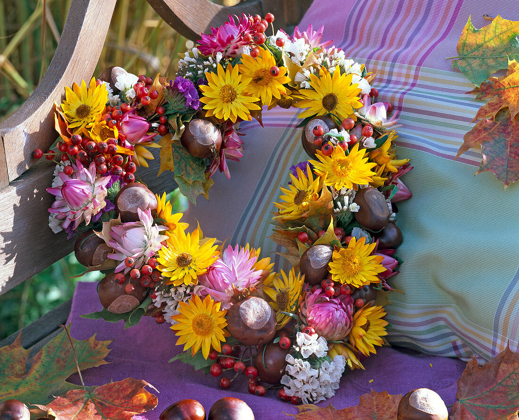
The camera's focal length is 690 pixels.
Checking the chestnut at <422, 406> against the green leaf at <124, 317>, the farther from the camera turns out to be the green leaf.
In this image, the depth of the dried maple leaf at <357, 412> is roughly 0.466 m.
The front-to-back separation from point <94, 206> back to point <443, 8> is 0.082 m.
The 3D distance between the white flower cluster at <310, 374> and the green leaf at <124, 317> comes to 0.146 m.
In the real scene, the chestnut at <422, 406> and the dried maple leaf at <357, 412> are separated by 0.048 m, point to point.
Measured from the camera, the white flower cluster at <310, 374> is 0.488 m away.
Taking depth into account, point <351, 166> and point <443, 8> are 0.182 m apart.
From point <94, 206> to point <400, 256> it is 0.240 m.
